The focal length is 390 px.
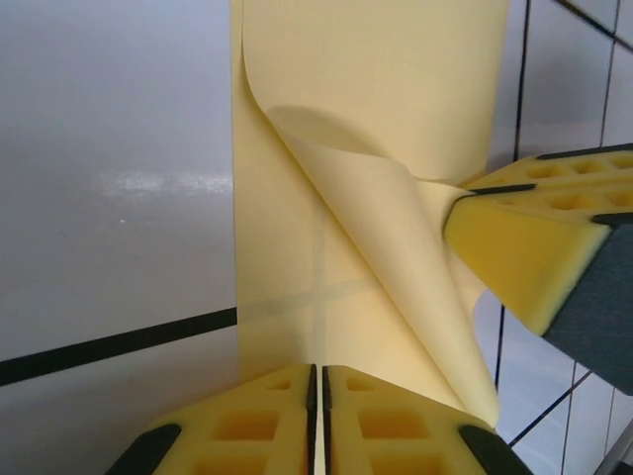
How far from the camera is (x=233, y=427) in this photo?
72mm

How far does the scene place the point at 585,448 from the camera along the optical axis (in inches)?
10.81

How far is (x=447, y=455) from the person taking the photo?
0.186 ft

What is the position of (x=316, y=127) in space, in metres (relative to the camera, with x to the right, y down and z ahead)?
(0.001, -0.026, 0.091)

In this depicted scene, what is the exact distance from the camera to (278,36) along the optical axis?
8.2cm

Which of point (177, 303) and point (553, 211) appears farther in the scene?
point (553, 211)

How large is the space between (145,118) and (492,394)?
0.460 feet

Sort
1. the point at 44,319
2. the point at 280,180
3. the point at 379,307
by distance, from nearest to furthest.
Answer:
the point at 44,319 → the point at 280,180 → the point at 379,307

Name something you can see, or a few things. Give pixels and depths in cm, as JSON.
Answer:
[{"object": "thin lines", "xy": [297, 297], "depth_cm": 9.4}]

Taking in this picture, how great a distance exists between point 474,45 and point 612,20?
13.3 cm

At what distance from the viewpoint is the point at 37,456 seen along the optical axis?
0.06m

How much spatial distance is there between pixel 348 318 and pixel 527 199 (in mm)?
60

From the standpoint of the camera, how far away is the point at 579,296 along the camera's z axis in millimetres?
98

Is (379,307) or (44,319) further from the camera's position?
(379,307)

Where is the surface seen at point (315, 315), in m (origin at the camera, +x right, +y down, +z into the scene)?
(0.000, 0.019, 0.098)

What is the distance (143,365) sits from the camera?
0.241 feet

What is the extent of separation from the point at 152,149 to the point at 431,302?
0.08 metres

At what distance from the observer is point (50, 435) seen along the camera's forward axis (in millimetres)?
65
